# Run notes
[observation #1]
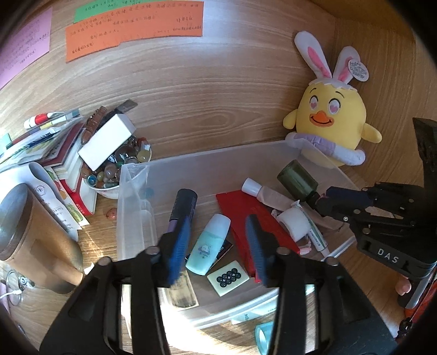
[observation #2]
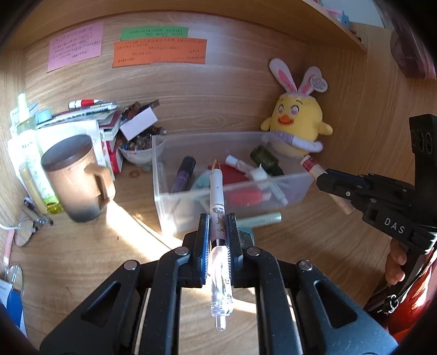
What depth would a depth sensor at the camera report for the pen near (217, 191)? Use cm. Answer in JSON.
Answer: {"result_cm": 13.8}
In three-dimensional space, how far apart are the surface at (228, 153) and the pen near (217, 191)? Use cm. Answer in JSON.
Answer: {"result_cm": 22.8}
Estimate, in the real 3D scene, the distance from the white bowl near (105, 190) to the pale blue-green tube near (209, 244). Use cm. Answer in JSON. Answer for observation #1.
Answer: {"result_cm": 13.9}
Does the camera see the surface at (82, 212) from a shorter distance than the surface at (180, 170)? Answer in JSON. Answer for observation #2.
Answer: {"result": true}
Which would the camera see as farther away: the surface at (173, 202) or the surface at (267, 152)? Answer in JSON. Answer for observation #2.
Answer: {"result": "surface at (267, 152)"}
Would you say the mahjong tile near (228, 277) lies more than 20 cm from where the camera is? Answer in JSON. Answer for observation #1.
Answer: {"result": false}
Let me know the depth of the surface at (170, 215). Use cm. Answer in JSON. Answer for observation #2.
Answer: {"result_cm": 18.9}
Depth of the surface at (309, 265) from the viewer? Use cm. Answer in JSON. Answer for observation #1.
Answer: {"result_cm": 6.9}
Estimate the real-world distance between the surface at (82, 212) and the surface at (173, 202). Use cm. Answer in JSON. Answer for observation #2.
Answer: {"result_cm": 15.5}
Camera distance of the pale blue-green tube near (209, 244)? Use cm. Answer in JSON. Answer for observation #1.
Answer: {"result_cm": 16.0}
